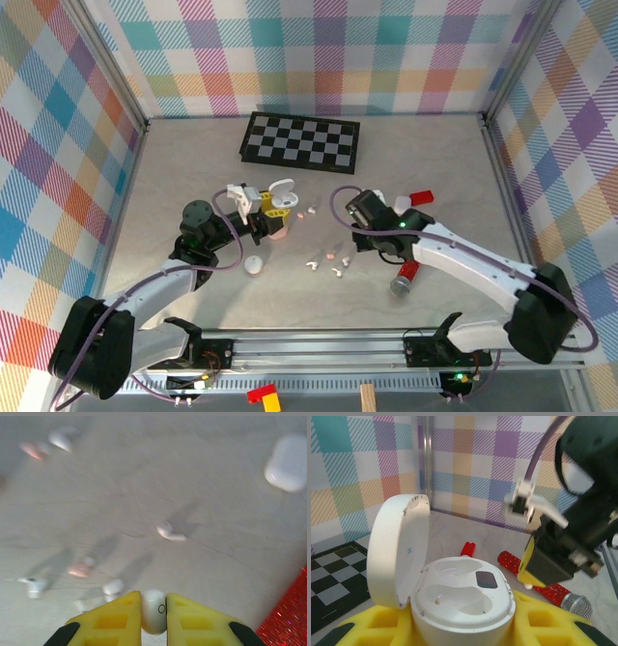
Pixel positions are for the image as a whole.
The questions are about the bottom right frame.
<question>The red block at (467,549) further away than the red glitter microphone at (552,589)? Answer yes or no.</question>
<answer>Yes.</answer>
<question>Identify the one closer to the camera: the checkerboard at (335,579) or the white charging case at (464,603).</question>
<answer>Should be the white charging case.</answer>
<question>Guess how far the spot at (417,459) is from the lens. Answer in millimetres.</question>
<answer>809 mm from the camera.</answer>
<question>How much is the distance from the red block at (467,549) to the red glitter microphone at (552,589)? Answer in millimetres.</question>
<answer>I get 239 mm.</answer>
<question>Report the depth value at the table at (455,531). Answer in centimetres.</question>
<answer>It's 68.3 cm away.</answer>
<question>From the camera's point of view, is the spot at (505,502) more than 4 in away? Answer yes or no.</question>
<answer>Yes.</answer>
